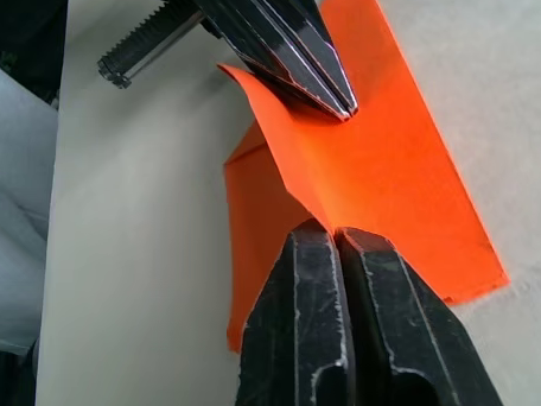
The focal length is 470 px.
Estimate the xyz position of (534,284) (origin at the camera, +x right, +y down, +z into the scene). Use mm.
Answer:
(61, 19, 104)

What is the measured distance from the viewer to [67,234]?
226 mm

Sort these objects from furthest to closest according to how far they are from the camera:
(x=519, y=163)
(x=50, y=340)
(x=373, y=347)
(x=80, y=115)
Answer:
(x=80, y=115)
(x=50, y=340)
(x=519, y=163)
(x=373, y=347)

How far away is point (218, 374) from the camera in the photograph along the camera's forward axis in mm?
145

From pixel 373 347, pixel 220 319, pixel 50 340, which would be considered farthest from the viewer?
pixel 50 340

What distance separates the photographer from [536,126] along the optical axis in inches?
4.65

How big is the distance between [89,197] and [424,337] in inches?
7.86

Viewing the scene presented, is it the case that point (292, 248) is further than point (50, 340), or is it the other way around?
point (50, 340)

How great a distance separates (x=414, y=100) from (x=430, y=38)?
26 millimetres

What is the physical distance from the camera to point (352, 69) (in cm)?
15.9

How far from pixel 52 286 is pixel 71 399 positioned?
0.056 meters

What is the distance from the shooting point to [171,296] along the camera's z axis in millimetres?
171

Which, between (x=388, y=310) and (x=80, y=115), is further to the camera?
(x=80, y=115)

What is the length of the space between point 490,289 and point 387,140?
0.053 m

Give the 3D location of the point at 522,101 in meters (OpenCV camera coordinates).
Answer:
(0.070, -0.028, 0.123)

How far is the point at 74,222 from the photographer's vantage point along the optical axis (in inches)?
8.94

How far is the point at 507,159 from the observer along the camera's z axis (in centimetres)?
11.9

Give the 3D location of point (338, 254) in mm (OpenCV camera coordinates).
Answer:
(12, 9, 82)

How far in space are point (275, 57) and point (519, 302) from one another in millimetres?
100

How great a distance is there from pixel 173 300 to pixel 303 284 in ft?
0.357

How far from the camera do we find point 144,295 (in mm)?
180

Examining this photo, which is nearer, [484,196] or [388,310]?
[388,310]

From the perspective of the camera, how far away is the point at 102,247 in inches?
8.15
